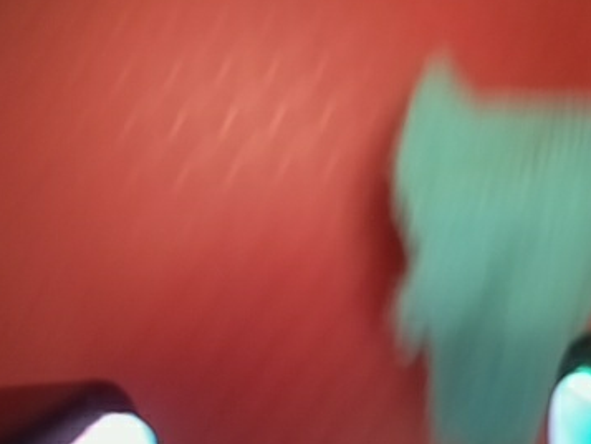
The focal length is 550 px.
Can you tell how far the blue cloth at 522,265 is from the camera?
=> 3.8 in
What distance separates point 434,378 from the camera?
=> 4.1 in
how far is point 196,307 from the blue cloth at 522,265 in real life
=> 2.9 in
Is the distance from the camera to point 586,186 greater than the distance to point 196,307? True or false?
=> false
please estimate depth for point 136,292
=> 5.2 in
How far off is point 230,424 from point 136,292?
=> 1.5 in
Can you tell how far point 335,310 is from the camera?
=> 5.2 in
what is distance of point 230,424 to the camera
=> 5.2 in
